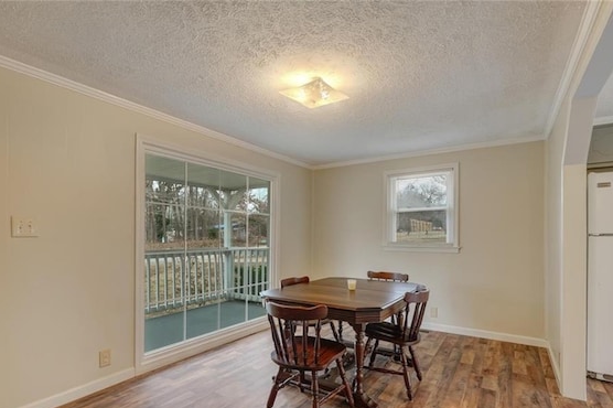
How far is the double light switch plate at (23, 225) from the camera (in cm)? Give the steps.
Endpoints: (11, 227), (37, 227)
Actual span ~ 17.0 cm
Span in the image = 37 - 11 = 26 px
Focal length ~ 340 px
Distance from the camera = focal length * actual span / span in the image = 340 * 17.0 / 26 = 222.3 cm
